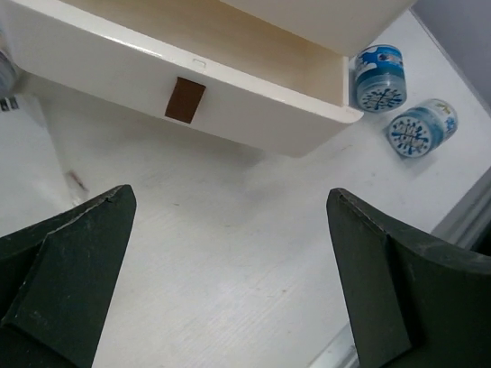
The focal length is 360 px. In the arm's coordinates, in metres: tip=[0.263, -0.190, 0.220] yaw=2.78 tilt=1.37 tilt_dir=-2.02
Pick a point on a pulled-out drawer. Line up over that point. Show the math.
Pulled-out drawer: pixel (99, 24)
Where the gripper would land: (147, 268)
Error right in the image ≈ -0.071 m
Error up in the image ≈ 0.120 m
Image right, in the arm's axes = (cos(yaw), sin(yaw)) = (cos(2.78), sin(2.78)) = (-0.935, 0.354)
Image up, in the arm's axes = (-sin(yaw), cos(yaw)) = (-0.354, -0.935)
Move = error right × image right + error up × image up = -0.071 × (-0.935, 0.354) + 0.120 × (-0.354, -0.935) = (0.024, -0.137) m
New position = tip + move = (0.263, -0.190) + (0.024, -0.137) = (0.287, -0.327) m
Length of the move = √(0.024² + (-0.137)²) = 0.139 m
Lined up before the move (within 0.02 m)? 0.139 ≥ 0.02, so no
